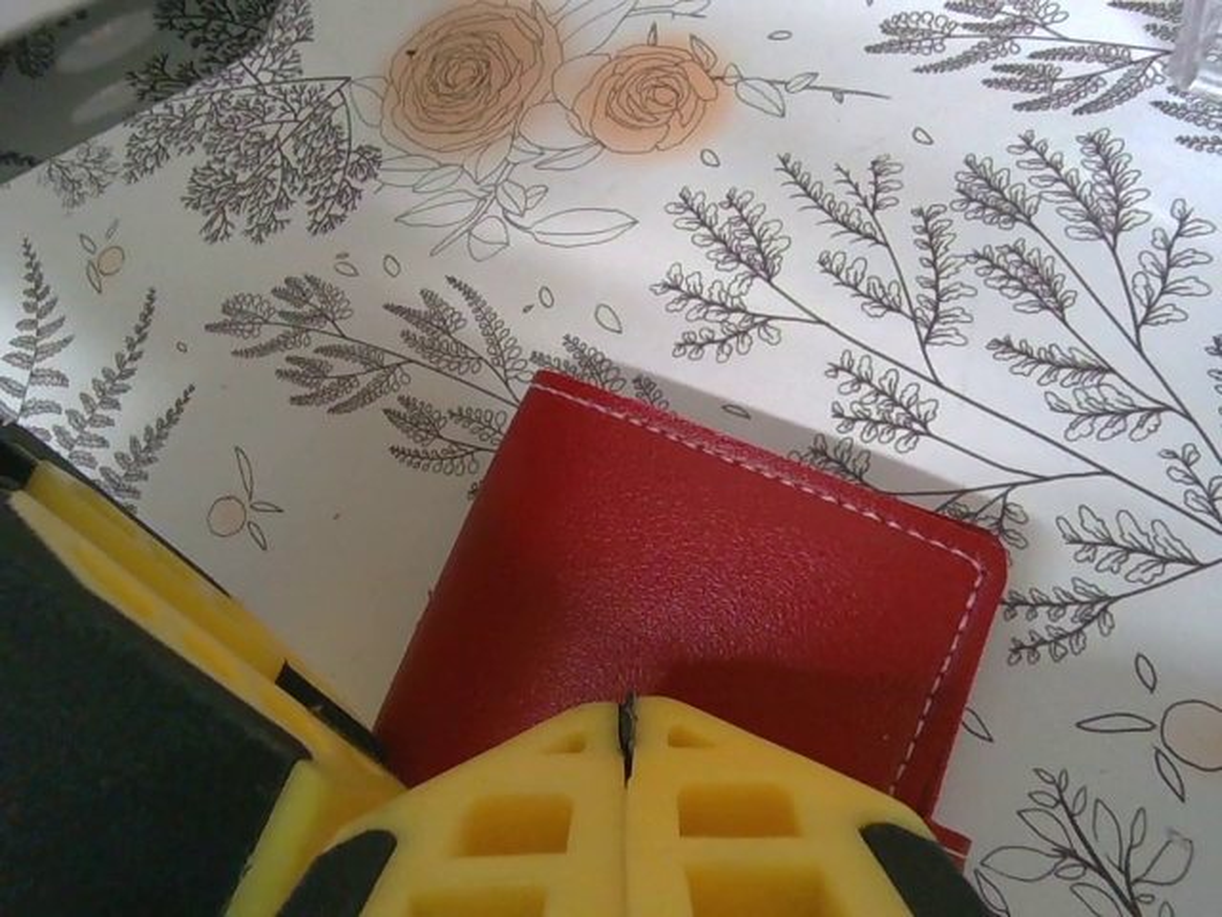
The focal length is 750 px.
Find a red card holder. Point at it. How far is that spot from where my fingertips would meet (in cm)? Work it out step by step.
Where the fingertips would meet: at (626, 742), depth ≈ 9.3 cm
Red card holder: at (642, 553), depth ≈ 10.7 cm
Forward = object depth - fingertip depth = 10.7 - 9.3 = 1.4 cm
Right of the fingertips ≈ 0.3 cm
Down from the fingertips ≈ -2.2 cm
Total distance = sqrt(forward^2 + right^2 + down^2) = sqrt(1.4^2 + 0.3^2 + (-2.2)^2) = 2.6 cm
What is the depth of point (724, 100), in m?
0.143
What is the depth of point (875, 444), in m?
0.119
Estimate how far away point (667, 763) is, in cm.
7.4
